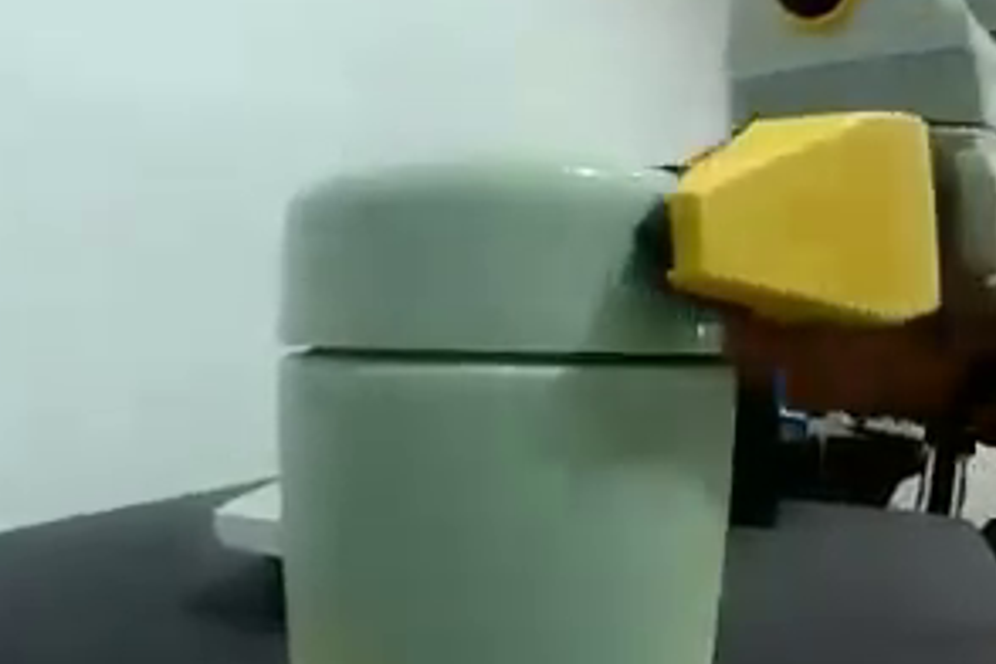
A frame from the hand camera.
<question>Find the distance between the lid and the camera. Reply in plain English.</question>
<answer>Depth: 3 inches.</answer>
